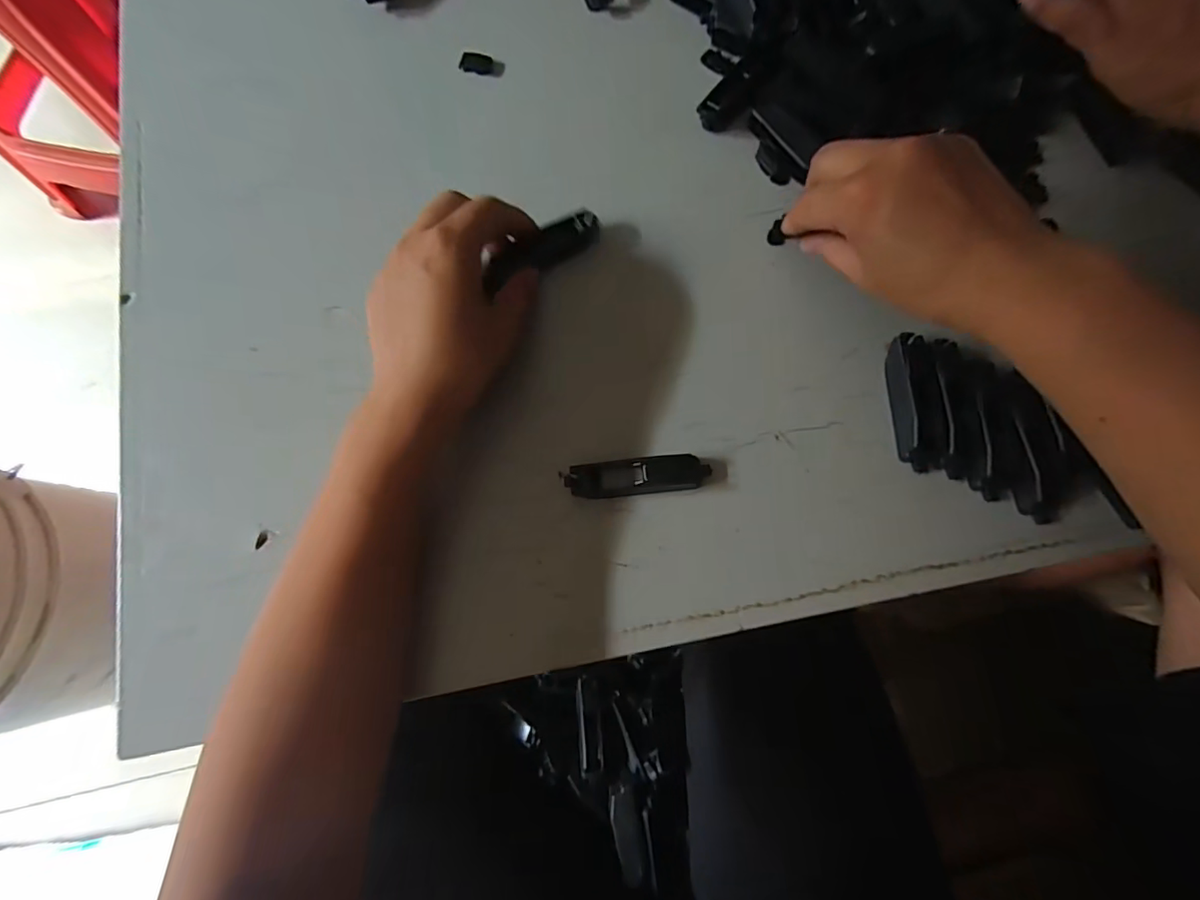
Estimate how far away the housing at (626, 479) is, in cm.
27.9
